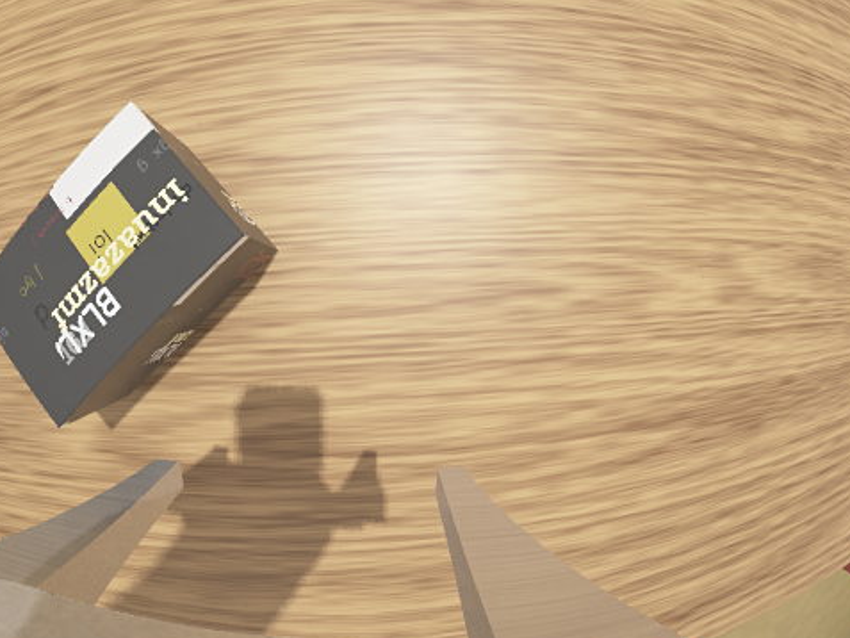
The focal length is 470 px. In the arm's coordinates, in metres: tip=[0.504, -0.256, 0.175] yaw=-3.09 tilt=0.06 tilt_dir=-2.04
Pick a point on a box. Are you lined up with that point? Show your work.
Box: at (116, 268)
Going straight down, the gripper lands at: (331, 387)
Offset right in the picture: about -0.072 m
Offset up in the picture: about 0.055 m
Picture right, in the arm's axes = (cos(yaw), sin(yaw)) = (cos(-3.09), sin(-3.09)) = (-0.999, -0.052)
Picture up, in the arm's axes = (-sin(yaw), cos(yaw)) = (0.052, -0.999)
Move = offset right * picture right + offset up * picture up = -0.072 * (-0.999, -0.052) + 0.055 * (0.052, -0.999) = (0.075, -0.051) m
Goal = tip + move = (0.504, -0.256) + (0.075, -0.051) = (0.579, -0.307) m
Length of the move = sqrt(0.075^2 + (-0.051)^2) = 0.091 m
Lined up (within 0.02 m)? 0.091 >= 0.02, so no
